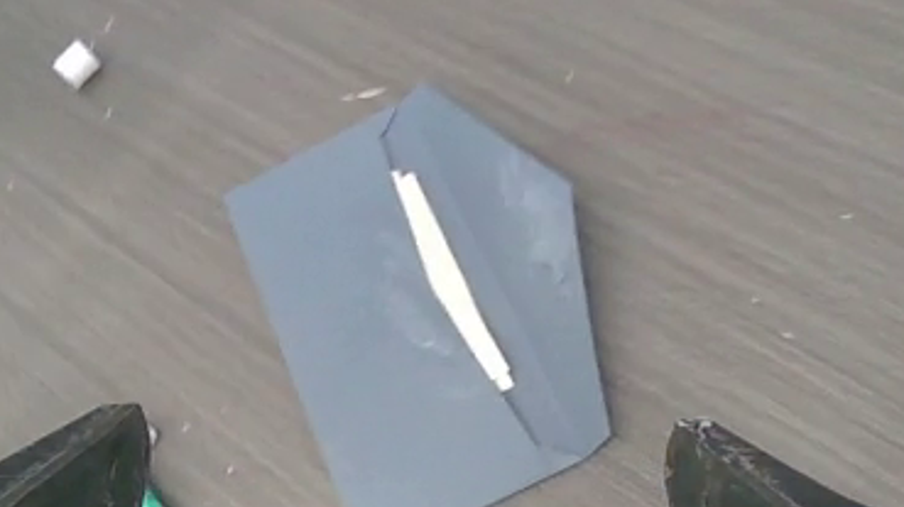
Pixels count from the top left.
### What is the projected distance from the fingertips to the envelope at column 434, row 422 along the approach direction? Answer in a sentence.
The remaining forward travel before the fingers are even with the envelope at column 434, row 422 is 169 mm.

